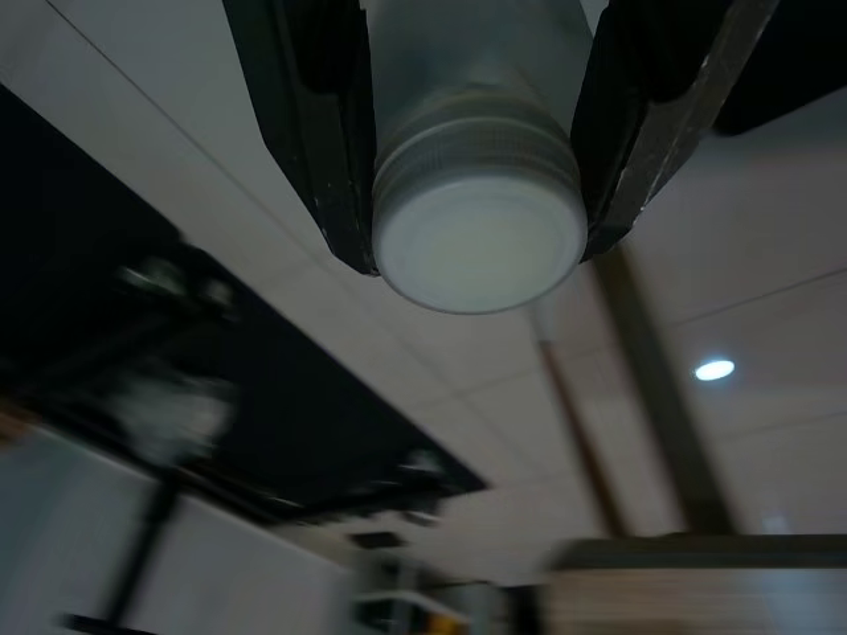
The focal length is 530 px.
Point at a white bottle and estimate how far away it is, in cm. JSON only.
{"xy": [481, 214], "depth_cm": 7.3}
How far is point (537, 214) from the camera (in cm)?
7.3
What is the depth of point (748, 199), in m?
0.87
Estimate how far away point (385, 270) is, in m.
0.08
